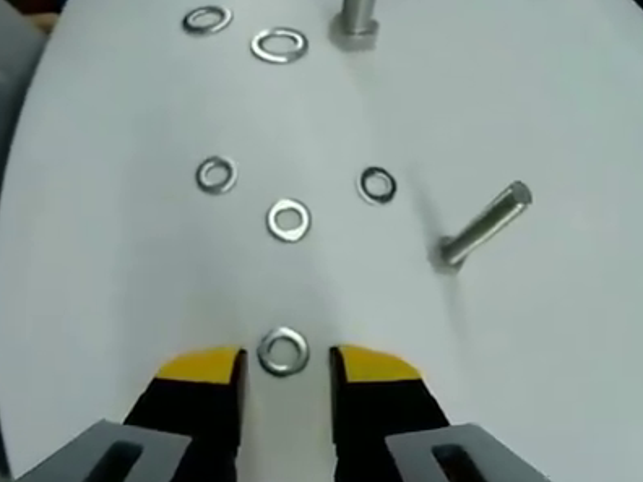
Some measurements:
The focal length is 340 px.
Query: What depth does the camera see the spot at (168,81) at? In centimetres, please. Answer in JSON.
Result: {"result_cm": 17.2}
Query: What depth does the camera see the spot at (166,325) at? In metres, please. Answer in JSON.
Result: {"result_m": 0.128}
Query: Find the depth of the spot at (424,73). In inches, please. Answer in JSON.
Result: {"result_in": 7.5}
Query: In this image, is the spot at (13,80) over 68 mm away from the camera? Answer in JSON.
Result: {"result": true}
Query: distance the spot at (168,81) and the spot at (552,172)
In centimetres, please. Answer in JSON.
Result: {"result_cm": 24.0}
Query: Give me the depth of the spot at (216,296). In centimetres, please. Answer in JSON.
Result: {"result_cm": 13.5}
